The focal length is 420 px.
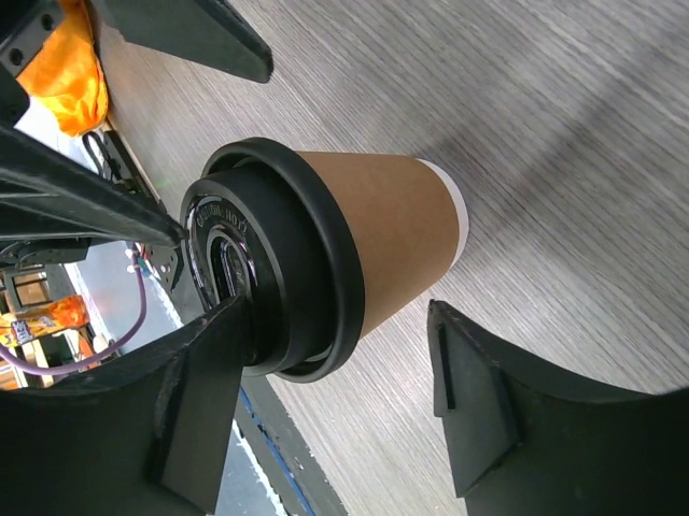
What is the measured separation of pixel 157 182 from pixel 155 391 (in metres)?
0.414

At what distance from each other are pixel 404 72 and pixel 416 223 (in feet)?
0.277

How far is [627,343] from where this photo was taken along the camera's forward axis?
15.7cm

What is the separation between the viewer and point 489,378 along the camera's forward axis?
0.087 metres

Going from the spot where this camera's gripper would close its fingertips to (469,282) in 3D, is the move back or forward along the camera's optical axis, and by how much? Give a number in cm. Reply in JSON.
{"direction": "forward", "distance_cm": 5.0}

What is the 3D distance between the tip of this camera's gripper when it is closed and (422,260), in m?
0.036

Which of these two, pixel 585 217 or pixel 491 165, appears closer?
pixel 585 217

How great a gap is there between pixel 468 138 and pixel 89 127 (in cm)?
48.1

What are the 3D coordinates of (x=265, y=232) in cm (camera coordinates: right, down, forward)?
(-2.3, -0.7, 11.8)

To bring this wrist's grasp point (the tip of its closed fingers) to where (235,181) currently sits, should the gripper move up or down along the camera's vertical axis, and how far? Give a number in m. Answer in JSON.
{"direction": "up", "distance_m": 0.041}

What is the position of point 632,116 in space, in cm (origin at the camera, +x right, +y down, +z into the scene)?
(9.5, -4.7, 13.8)

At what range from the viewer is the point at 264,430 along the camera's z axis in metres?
0.409

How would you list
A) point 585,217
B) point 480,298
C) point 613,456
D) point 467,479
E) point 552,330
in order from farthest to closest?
1. point 480,298
2. point 552,330
3. point 585,217
4. point 467,479
5. point 613,456

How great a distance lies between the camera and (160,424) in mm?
79

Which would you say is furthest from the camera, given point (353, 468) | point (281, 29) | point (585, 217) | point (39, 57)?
point (39, 57)

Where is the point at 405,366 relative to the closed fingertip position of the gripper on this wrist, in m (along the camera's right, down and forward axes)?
(0.037, 0.045, 0.097)

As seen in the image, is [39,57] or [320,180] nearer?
[320,180]

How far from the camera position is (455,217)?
0.591 ft

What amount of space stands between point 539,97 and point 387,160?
0.061m

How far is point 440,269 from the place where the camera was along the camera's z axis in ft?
0.580

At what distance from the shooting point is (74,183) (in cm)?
11.7

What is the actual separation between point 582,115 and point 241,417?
40.6 centimetres

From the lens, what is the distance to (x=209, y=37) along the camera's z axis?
16.0cm

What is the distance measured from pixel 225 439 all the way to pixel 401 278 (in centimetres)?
7.4

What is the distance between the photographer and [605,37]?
13.8 cm

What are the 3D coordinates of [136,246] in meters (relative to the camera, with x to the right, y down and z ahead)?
(-0.273, -0.014, 0.544)

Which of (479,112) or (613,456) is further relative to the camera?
(479,112)
